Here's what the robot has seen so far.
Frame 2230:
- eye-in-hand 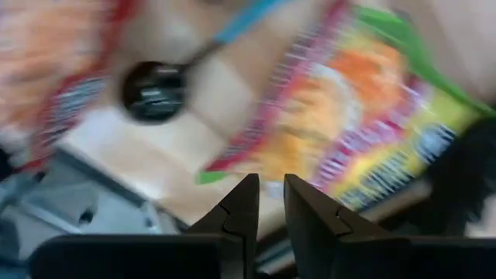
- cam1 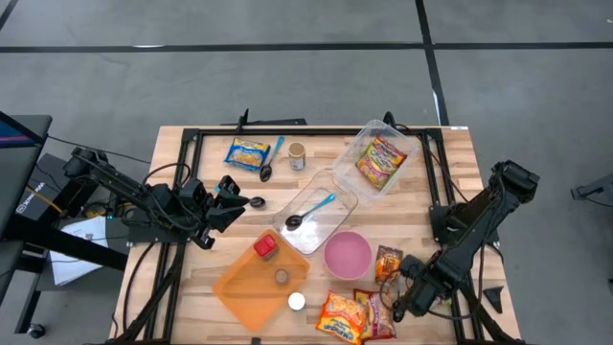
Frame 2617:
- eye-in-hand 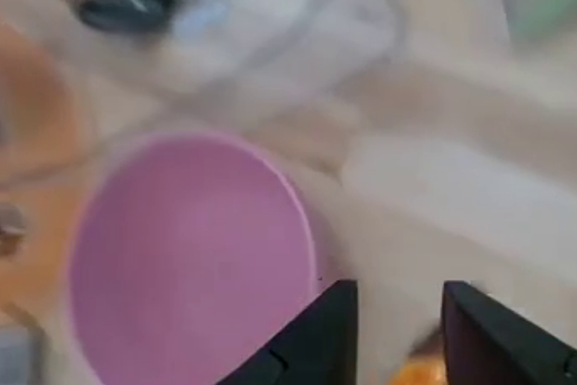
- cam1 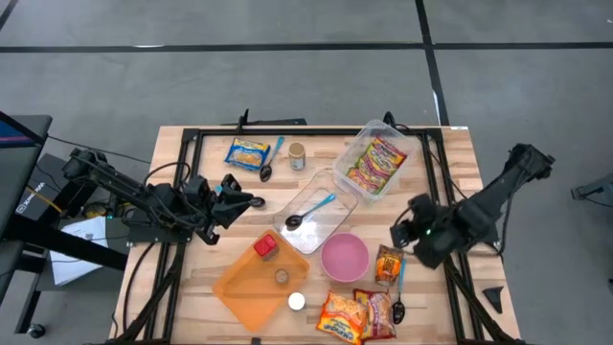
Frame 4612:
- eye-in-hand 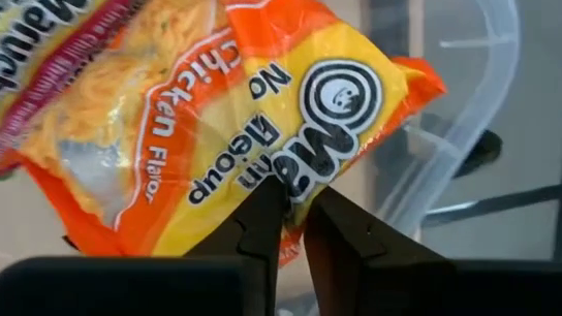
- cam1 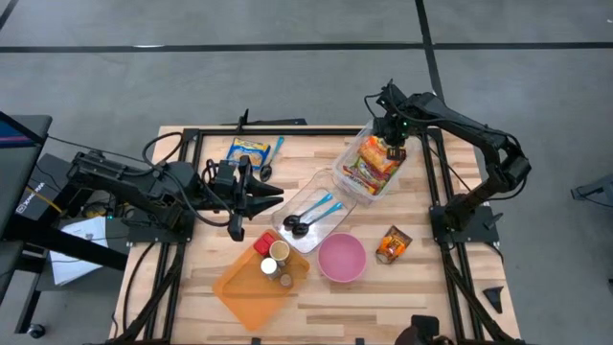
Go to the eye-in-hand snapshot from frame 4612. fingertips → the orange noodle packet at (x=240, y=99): 3 centimeters.
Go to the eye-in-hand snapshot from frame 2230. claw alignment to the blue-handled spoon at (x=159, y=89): 7 centimeters left / 3 centimeters up.
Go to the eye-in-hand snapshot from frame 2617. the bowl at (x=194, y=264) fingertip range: 25 centimeters.
